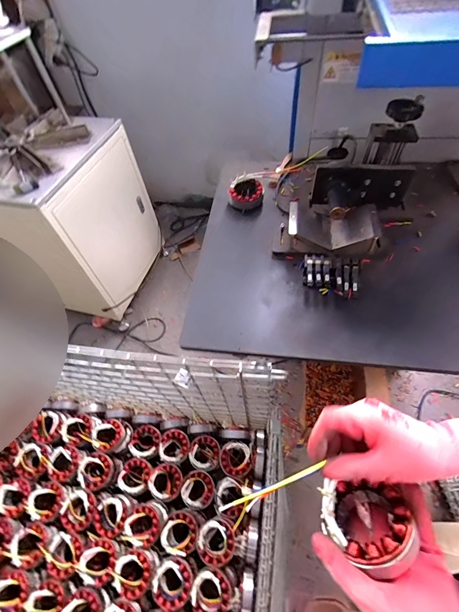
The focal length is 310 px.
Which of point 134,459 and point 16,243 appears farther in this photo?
point 16,243

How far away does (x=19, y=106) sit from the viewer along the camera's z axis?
131.6 centimetres

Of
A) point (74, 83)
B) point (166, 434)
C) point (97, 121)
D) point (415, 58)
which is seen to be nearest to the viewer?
point (415, 58)

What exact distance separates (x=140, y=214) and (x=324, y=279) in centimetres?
109.7

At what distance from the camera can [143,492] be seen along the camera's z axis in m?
0.820

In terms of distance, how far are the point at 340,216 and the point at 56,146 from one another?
3.437 feet

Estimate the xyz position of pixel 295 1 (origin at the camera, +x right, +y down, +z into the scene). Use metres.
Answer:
(0.249, -1.146, 1.152)

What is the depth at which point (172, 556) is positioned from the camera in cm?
70.5

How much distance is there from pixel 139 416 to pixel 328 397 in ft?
2.490

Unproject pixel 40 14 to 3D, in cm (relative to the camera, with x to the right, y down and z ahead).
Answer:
(-78.7, -121.4, 127.8)

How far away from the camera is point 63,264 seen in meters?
1.242

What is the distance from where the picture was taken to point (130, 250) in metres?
1.413

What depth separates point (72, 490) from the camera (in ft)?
2.633

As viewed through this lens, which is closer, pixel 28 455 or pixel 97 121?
pixel 28 455

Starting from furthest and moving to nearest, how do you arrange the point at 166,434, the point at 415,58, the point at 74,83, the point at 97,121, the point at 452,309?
the point at 74,83 → the point at 97,121 → the point at 166,434 → the point at 452,309 → the point at 415,58

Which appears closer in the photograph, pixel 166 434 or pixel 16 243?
pixel 166 434

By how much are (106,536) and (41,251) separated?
3.425 feet

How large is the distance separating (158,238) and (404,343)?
1338mm

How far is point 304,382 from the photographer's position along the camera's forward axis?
1.288 metres

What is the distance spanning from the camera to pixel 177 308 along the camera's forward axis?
1.547m

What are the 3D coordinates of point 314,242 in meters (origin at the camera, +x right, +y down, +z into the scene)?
(0.179, -0.134, 0.647)

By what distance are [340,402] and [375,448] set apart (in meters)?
1.053

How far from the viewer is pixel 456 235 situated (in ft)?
2.201
